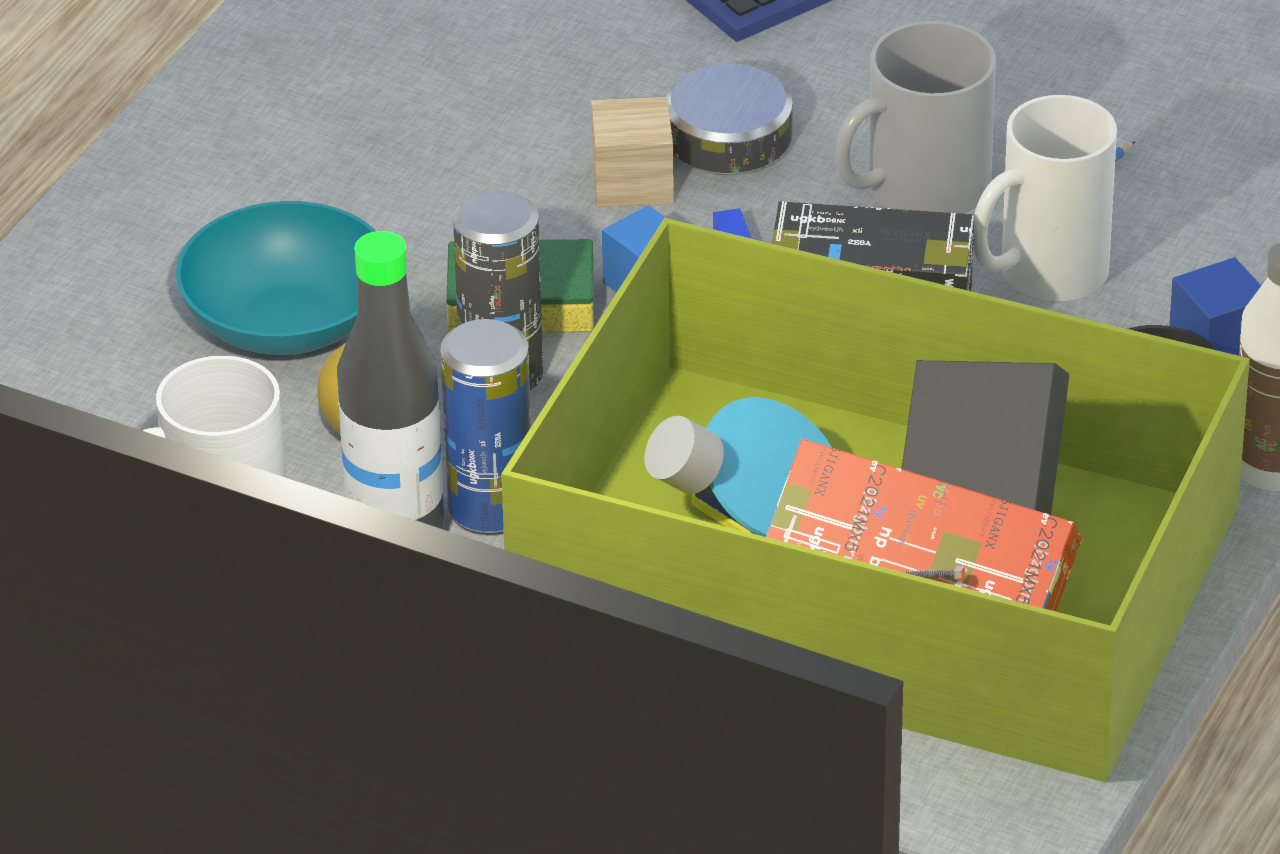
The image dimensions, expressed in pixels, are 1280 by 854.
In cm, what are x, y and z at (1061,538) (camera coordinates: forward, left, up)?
(322.1, -24.7, -6.5)

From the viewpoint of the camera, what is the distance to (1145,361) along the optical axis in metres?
3.338

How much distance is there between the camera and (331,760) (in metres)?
2.888

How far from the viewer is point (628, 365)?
341.0 cm

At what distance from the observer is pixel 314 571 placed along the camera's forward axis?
2.802 meters

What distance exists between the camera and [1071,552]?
3242mm

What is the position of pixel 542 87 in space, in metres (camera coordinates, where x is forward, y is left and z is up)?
(3.723, 0.066, 0.230)

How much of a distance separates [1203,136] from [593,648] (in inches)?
41.76

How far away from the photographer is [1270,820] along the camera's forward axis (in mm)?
4061

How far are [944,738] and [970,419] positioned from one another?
193mm

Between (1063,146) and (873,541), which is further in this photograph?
(1063,146)

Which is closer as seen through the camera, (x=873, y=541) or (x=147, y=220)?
(x=873, y=541)

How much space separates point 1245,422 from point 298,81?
29.03 inches

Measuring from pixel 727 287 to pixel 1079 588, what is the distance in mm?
299

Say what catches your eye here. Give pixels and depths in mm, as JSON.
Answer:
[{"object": "bottle", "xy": [389, 393], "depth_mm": 3261}]

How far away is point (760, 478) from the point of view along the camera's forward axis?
334.8 cm

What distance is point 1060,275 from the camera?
11.578 ft

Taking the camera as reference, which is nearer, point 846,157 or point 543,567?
point 543,567
